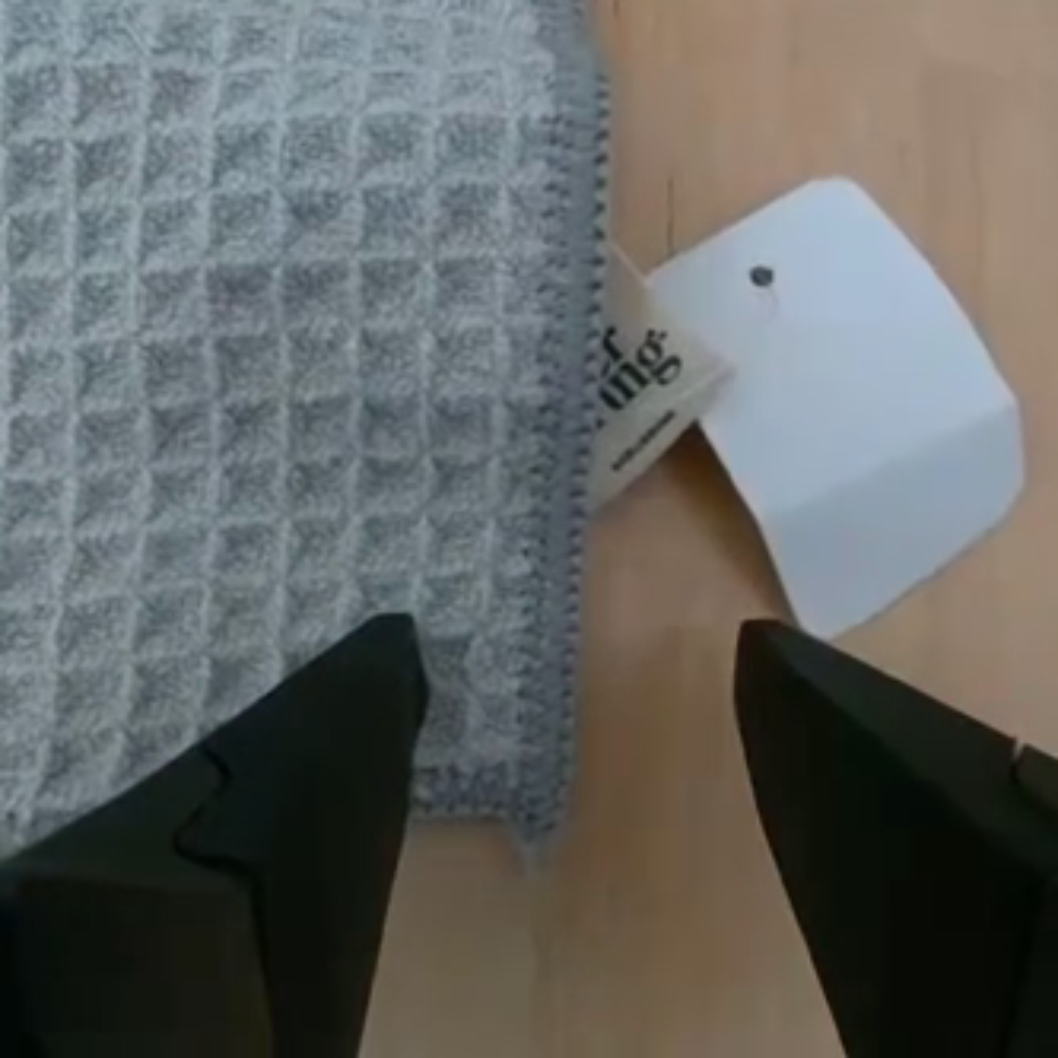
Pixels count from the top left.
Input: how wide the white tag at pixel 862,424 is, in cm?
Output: 3.4 centimetres.
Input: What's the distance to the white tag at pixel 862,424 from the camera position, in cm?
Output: 11.9 centimetres.
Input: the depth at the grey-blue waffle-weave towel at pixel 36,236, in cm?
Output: 10.5 centimetres.
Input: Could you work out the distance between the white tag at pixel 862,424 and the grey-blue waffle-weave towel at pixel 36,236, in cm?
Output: 9.3 centimetres.
